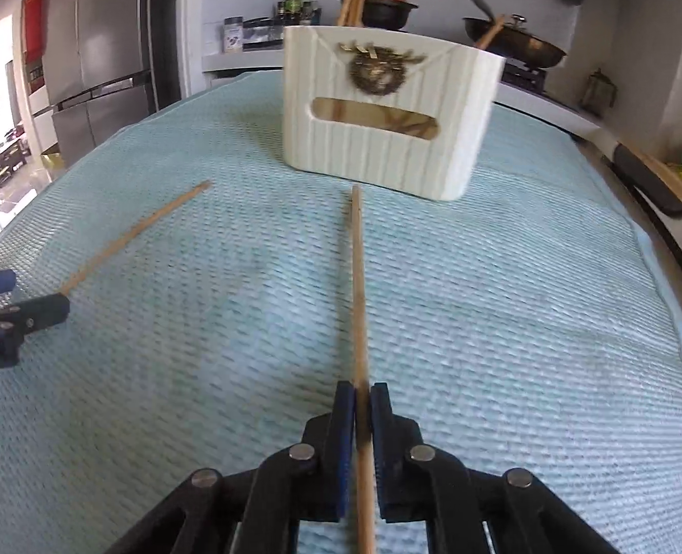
Work out how far the utensil holder @ (x=391, y=121) is from the camera's viewpoint. I need it in m. Number only.
Answer:
0.206
Is the surface at (x=553, y=140) set back farther from the camera than the surface at (x=588, y=523)?
Answer:
Yes
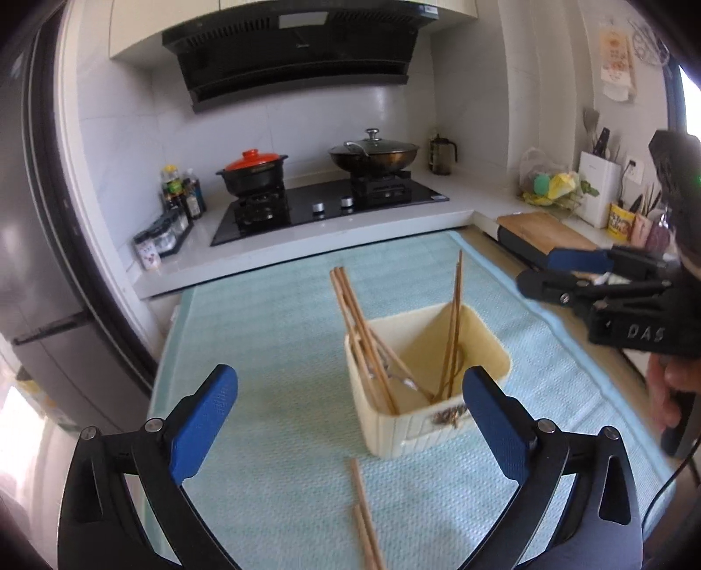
Work out how far the pale green mat @ (x=272, y=333) is from the camera's viewpoint. I need it in m. Number only.
Answer:
0.492
Is the cream square holder @ (x=438, y=421) set back farther from the camera than the surface at (x=415, y=73)?
Answer:
No
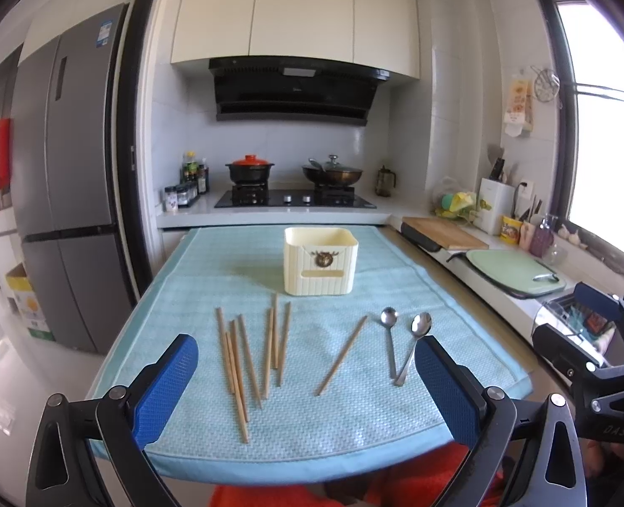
Work out how far the surface at (x=370, y=233) is from the camera's viewpoint. I need it in m. Number only.
Answer:
1.038
Is the green cutting board @ (x=512, y=272) set back farther from the camera than the red-lidded pot @ (x=249, y=168)?
Answer:
No
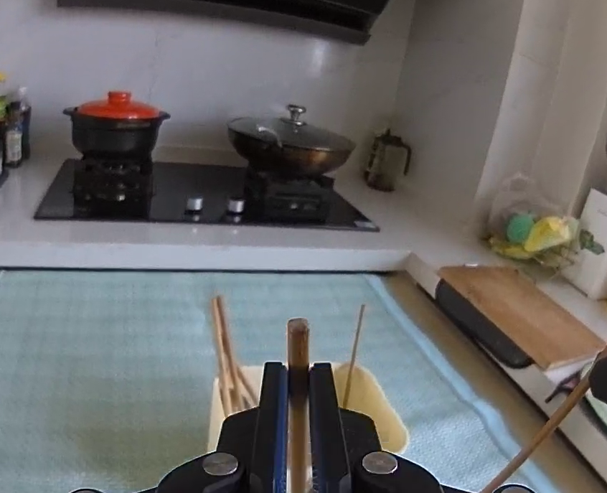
Work out how far the surface at (x=376, y=182) is from the camera's viewpoint. I need it in m. Number only.
Answer:
1.403
Is the surface at (x=584, y=334) set back farther from the camera than the teal mat @ (x=67, y=362)?
Answer:
Yes
